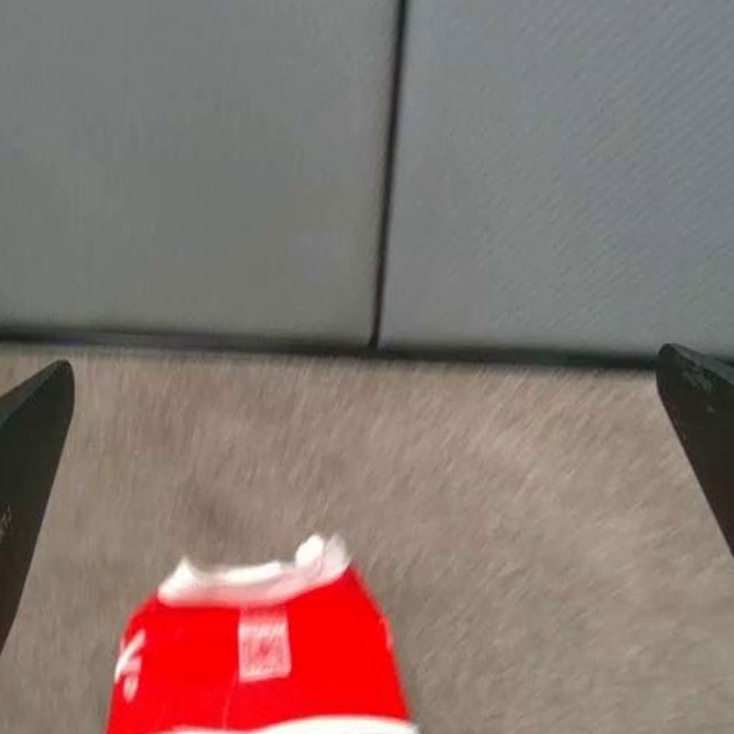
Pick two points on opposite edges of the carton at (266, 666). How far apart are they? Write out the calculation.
Real size: about 15.7 cm
Endpoints: (110, 698), (393, 641)
Apparent size = sqrt((393 - 110)^2 + (698 - 641)^2) = 289 px
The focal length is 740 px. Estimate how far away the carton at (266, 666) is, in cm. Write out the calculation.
Depth = focal length * real size / apparent size = 740 * 15.7 / 289 = 40.2 cm
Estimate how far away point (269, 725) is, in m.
0.39
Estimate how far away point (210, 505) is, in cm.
50.2
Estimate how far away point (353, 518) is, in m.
0.50
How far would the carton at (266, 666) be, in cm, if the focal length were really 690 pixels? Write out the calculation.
Depth = focal length * real size / apparent size = 690 * 15.7 / 289 = 37.5 cm
